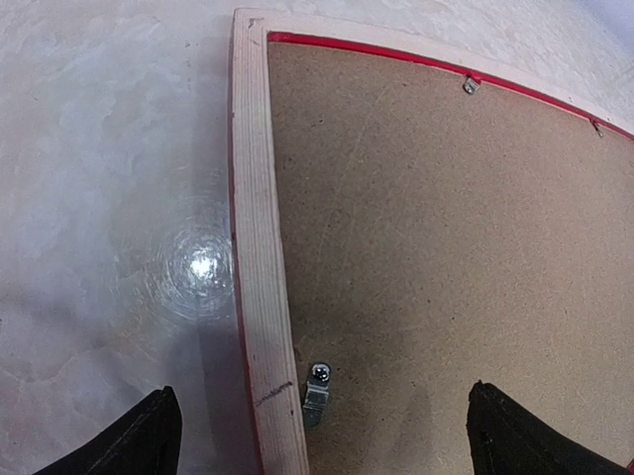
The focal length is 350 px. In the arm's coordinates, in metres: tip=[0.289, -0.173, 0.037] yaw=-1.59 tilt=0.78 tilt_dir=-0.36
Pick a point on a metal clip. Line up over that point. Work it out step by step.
Metal clip: at (315, 400)
Where the gripper would land: (303, 398)
Gap right in the picture ≈ 0.005 m
Gap up in the picture ≈ -0.001 m
Picture right, in the arm's axes = (cos(yaw), sin(yaw)) = (cos(-1.59), sin(-1.59)) = (-0.019, -1.000)
Picture up, in the arm's axes = (-sin(yaw), cos(yaw)) = (1.000, -0.019)
Move = gap right × picture right + gap up × picture up = 0.005 × (-0.019, -1.000) + (-0.001) × (1.000, -0.019) = (-0.001, -0.005) m
New position = tip + move = (0.289, -0.173) + (-0.001, -0.005) = (0.288, -0.178) m
Distance to move = √((-0.001)² + (-0.005)²) = 0.005 m
Lined up before the move (within 0.02 m)? 0.005 < 0.02, so yes
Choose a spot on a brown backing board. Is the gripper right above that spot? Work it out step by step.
Brown backing board: at (459, 225)
Where the gripper would land: (303, 398)
Gap right in the picture ≈ 0.071 m
Gap up in the picture ≈ 0.067 m
Picture right, in the arm's axes = (cos(yaw), sin(yaw)) = (cos(-1.59), sin(-1.59)) = (-0.019, -1.000)
Picture up, in the arm's axes = (-sin(yaw), cos(yaw)) = (1.000, -0.019)
Move = gap right × picture right + gap up × picture up = 0.071 × (-0.019, -1.000) + 0.067 × (1.000, -0.019) = (0.066, -0.072) m
New position = tip + move = (0.289, -0.173) + (0.066, -0.072) = (0.355, -0.245) m
Distance to move = √(0.066² + (-0.072)²) = 0.098 m
Lined up (within 0.02 m)? 0.098 ≥ 0.02, so no
